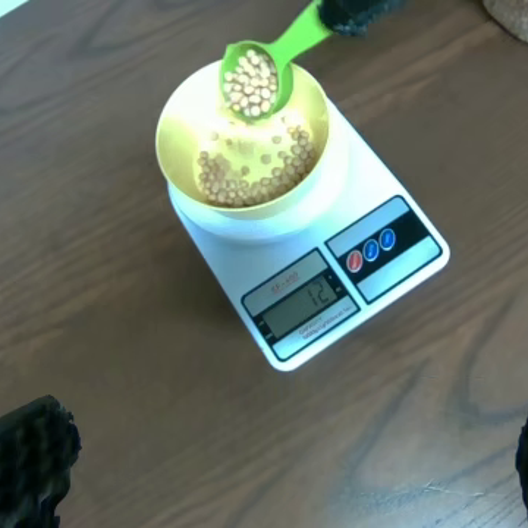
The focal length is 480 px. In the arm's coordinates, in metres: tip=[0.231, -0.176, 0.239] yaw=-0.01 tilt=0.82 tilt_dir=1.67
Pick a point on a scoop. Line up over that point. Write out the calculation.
Scoop: pixel (305, 34)
Where the gripper would land: (341, 440)
Error right in the picture: about -0.009 m
Error up in the picture: about 0.210 m
Picture right, in the arm's axes = (cos(yaw), sin(yaw)) = (cos(-0.01), sin(-0.01)) = (1.000, -0.010)
Picture up, in the arm's axes = (-sin(yaw), cos(yaw)) = (0.010, 1.000)
Move = error right * picture right + error up * picture up = -0.009 * (1.000, -0.010) + 0.210 * (0.010, 1.000) = (-0.007, 0.210) m
New position = tip + move = (0.231, -0.176) + (-0.007, 0.210) = (0.224, 0.034) m
Distance to move = sqrt((-0.007)^2 + 0.210^2) = 0.210 m
Lined up to begin with (within 0.02 m)? 0.210 >= 0.02, so no
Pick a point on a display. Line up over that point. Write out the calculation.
Display: pixel (313, 298)
Where the gripper would land: (341, 440)
Error right in the picture: about -0.017 m
Error up in the picture: about 0.095 m
Picture right, in the arm's axes = (cos(yaw), sin(yaw)) = (cos(-0.01), sin(-0.01)) = (1.000, -0.010)
Picture up, in the arm's axes = (-sin(yaw), cos(yaw)) = (0.010, 1.000)
Move = error right * picture right + error up * picture up = -0.017 * (1.000, -0.010) + 0.095 * (0.010, 1.000) = (-0.016, 0.095) m
New position = tip + move = (0.231, -0.176) + (-0.016, 0.095) = (0.215, -0.081) m
Distance to move = sqrt((-0.016)^2 + 0.095^2) = 0.096 m
Lined up to begin with (within 0.02 m)? 0.096 >= 0.02, so no
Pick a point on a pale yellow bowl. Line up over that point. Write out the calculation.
Pale yellow bowl: pixel (195, 116)
Where the gripper would land: (341, 440)
Error right in the picture: about -0.098 m
Error up in the picture: about 0.221 m
Picture right, in the arm's axes = (cos(yaw), sin(yaw)) = (cos(-0.01), sin(-0.01)) = (1.000, -0.010)
Picture up, in the arm's axes = (-sin(yaw), cos(yaw)) = (0.010, 1.000)
Move = error right * picture right + error up * picture up = -0.098 * (1.000, -0.010) + 0.221 * (0.010, 1.000) = (-0.096, 0.222) m
New position = tip + move = (0.231, -0.176) + (-0.096, 0.222) = (0.135, 0.046) m
Distance to move = sqrt((-0.096)^2 + 0.222^2) = 0.242 m
Lined up to begin with (within 0.02 m)? 0.242 >= 0.02, so no
